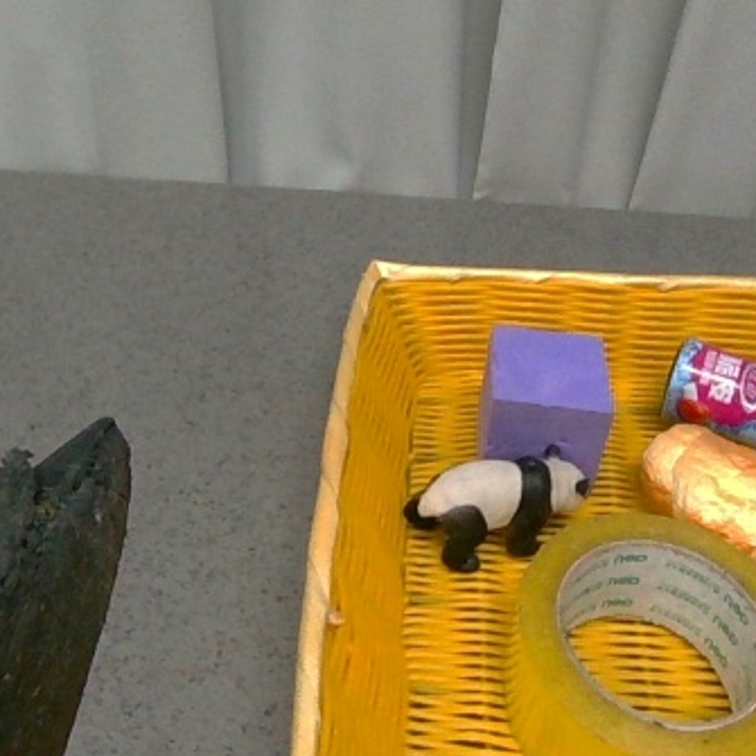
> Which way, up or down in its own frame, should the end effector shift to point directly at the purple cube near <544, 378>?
down
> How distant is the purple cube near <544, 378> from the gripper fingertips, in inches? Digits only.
13.7
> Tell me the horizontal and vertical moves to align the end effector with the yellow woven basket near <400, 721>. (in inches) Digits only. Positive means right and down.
(-0.6, 10.2)
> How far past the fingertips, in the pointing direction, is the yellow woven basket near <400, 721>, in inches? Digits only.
5.5
